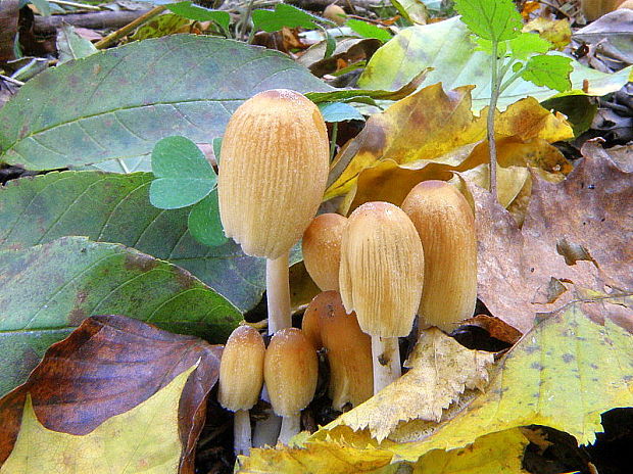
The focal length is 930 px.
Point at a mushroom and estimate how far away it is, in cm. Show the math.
Pixel: (273, 183)
Edges: (269, 332), (277, 89)
Span in the image = √((277 - 269)² + (332 - 89)²) = 243 px
Real span ≈ 4.3 cm
Depth = focal length × real span / span in the image = 930 × 4.3 / 243 = 16.5 cm
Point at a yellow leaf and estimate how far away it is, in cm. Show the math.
Pixel: (422, 385)
Edges: (324, 428), (489, 352)
Span in the image = √((489 - 324)² + (428 - 352)²) = 182 px
Real span ≈ 3.2 cm
Depth = focal length × real span / span in the image = 930 × 3.2 / 182 = 16.4 cm
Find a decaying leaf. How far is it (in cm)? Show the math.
Pixel: (556, 242)
Edges: (479, 297), (632, 187)
Span in the image = √((632 - 479)² + (297 - 187)²) = 188 px
Real span ≈ 4.0 cm
Depth = focal length × real span / span in the image = 930 × 4.0 / 188 = 19.8 cm
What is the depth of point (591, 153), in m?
0.21
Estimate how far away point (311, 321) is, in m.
0.19
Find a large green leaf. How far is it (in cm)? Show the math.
Pixel: (463, 65)
Edges: (375, 55), (626, 82)
Span in the image = √((626 - 375)² + (82 - 55)²) = 252 px
Real span ≈ 7.6 cm
Depth = focal length × real span / span in the image = 930 × 7.6 / 252 = 28.0 cm
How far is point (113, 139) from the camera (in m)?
0.22
